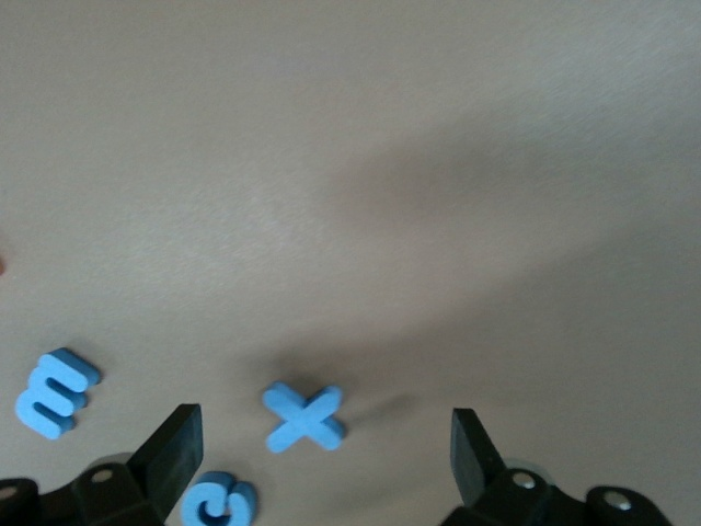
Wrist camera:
- Depth estimate for point x=337, y=313, please. Tell me briefly.
- Its depth is about 18.0cm.
- Could you check if point x=418, y=356 is closer to the camera than 30cm? (Y/N)
- Y
- Point x=78, y=422 — depth? Tell me briefly.
- It's about 19.7cm away.
